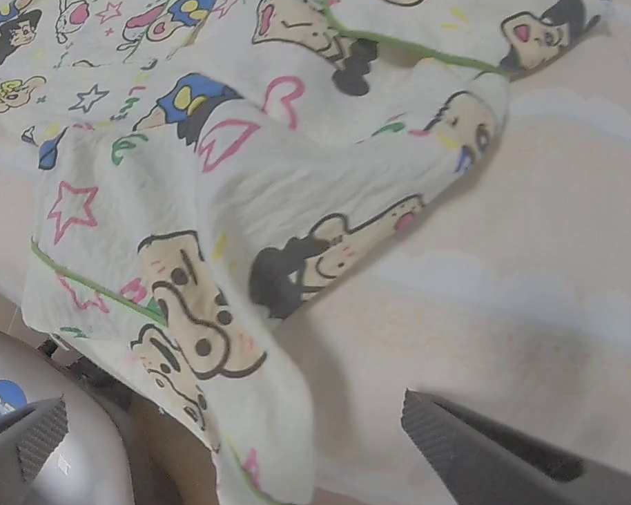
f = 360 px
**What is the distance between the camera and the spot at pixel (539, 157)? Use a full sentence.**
The range from the camera to the spot at pixel (539, 157) is 12.2 cm.

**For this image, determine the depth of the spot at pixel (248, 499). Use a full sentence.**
The spot at pixel (248, 499) sits 9.5 cm from the camera.

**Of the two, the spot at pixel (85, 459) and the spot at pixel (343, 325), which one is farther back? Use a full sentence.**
In terms of distance to the camera, between the spot at pixel (85, 459) and the spot at pixel (343, 325) the larger belongs to the spot at pixel (85, 459).

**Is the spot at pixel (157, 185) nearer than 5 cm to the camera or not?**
no

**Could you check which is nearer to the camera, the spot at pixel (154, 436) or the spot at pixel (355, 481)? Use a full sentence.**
Of the spot at pixel (154, 436) and the spot at pixel (355, 481), the one in front from the camera's view is the spot at pixel (355, 481).

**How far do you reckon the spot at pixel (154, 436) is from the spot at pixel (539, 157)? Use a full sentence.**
Measured point to point, the spot at pixel (154, 436) and the spot at pixel (539, 157) are 62.2 cm apart.

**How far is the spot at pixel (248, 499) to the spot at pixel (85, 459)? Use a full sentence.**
The actual distance between the spot at pixel (248, 499) and the spot at pixel (85, 459) is close to 32.2 cm.

